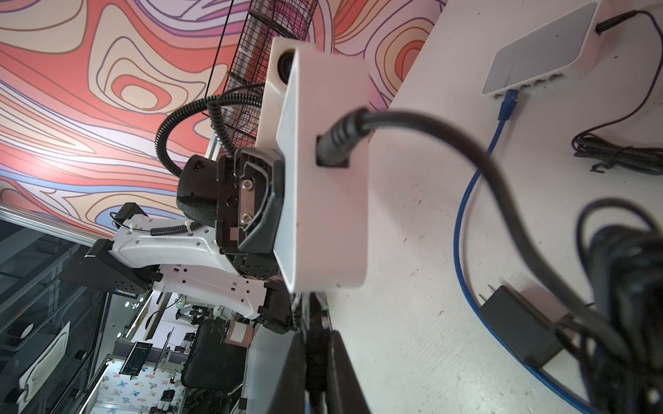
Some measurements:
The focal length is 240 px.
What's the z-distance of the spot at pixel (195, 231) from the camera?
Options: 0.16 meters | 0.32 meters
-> 0.32 meters
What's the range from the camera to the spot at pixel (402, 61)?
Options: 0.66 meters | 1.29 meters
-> 0.66 meters
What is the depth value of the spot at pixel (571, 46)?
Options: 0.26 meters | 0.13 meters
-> 0.26 meters
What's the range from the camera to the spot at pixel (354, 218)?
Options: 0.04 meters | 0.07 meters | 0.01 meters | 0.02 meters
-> 0.07 meters
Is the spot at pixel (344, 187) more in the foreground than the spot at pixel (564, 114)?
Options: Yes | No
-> Yes
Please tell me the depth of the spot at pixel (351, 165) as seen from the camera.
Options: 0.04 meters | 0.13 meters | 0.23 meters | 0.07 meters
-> 0.07 meters
